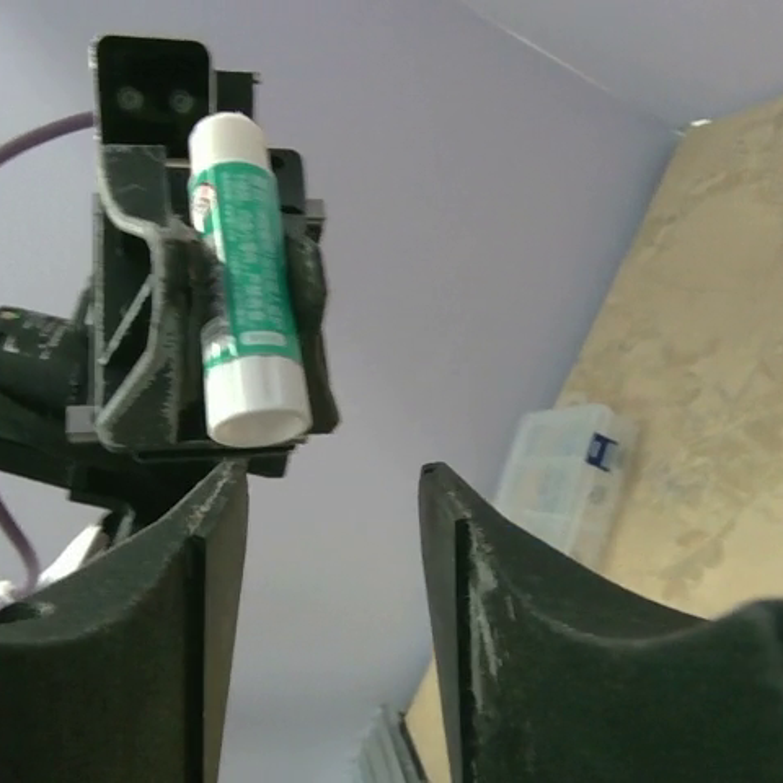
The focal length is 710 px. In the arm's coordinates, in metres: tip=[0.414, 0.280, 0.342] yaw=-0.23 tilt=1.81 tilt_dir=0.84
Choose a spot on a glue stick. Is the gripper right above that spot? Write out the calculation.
Glue stick: at (253, 362)
Going straight down, the gripper lands: right of the picture
Gap right in the picture ≈ 0.025 m (measured in the arm's xy plane; from this camera angle, the point appears left of the landing spot)
Gap up in the picture ≈ -0.007 m
Picture right, in the arm's axes = (cos(yaw), sin(yaw)) = (cos(-0.23), sin(-0.23)) = (0.974, -0.228)
Picture up, in the arm's axes = (-sin(yaw), cos(yaw)) = (0.228, 0.974)
Move = gap right × picture right + gap up × picture up = 0.025 × (0.974, -0.228) + (-0.007) × (0.228, 0.974) = (0.023, -0.013) m
Target = tip + move = (0.414, 0.280) + (0.023, -0.013) = (0.437, 0.267) m
Distance to move = √(0.023² + (-0.013)²) = 0.026 m
Lined up (within 0.02 m)? 0.026 ≥ 0.02, so no
